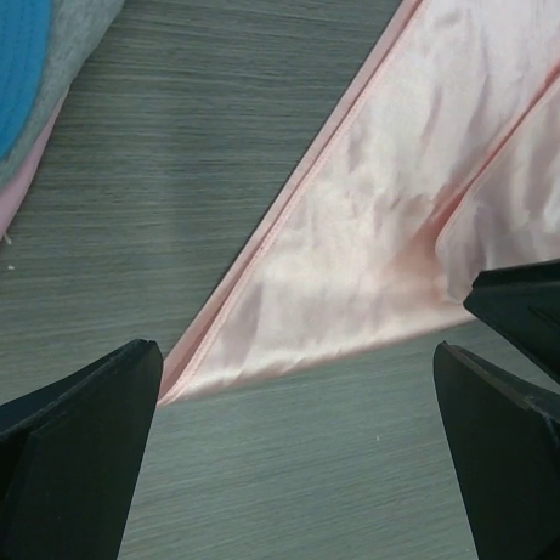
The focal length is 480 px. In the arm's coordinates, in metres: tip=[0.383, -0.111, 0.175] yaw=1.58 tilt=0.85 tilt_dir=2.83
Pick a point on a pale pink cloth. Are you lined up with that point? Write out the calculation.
Pale pink cloth: at (478, 148)
Where the gripper would land if lowered straight down: (210, 302)
Offset right in the picture ≈ 0.199 m
Offset up in the picture ≈ 0.109 m
Picture right, in the arm's axes = (cos(yaw), sin(yaw)) = (cos(1.58), sin(1.58)) = (-0.009, 1.000)
Picture up, in the arm's axes = (-sin(yaw), cos(yaw)) = (-1.000, -0.009)
Move = offset right × picture right + offset up × picture up = 0.199 × (-0.009, 1.000) + 0.109 × (-1.000, -0.009) = (-0.111, 0.198) m
Target = tip + move = (0.383, -0.111) + (-0.111, 0.198) = (0.272, 0.087) m
Distance to move = √((-0.111)² + 0.198²) = 0.227 m
Lined up (within 0.02 m)? 0.227 ≥ 0.02, so no
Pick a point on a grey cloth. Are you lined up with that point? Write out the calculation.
Grey cloth: at (80, 21)
Where the gripper would land if lowered straight down: (210, 302)
Offset right in the picture ≈ -0.067 m
Offset up in the picture ≈ 0.139 m
Picture right, in the arm's axes = (cos(yaw), sin(yaw)) = (cos(1.58), sin(1.58)) = (-0.009, 1.000)
Picture up, in the arm's axes = (-sin(yaw), cos(yaw)) = (-1.000, -0.009)
Move = offset right × picture right + offset up × picture up = -0.067 × (-0.009, 1.000) + 0.139 × (-1.000, -0.009) = (-0.138, -0.068) m
Target = tip + move = (0.383, -0.111) + (-0.138, -0.068) = (0.245, -0.179) m
Distance to move = √((-0.138)² + (-0.068)²) = 0.154 m
Lined up (within 0.02 m)? 0.154 ≥ 0.02, so no
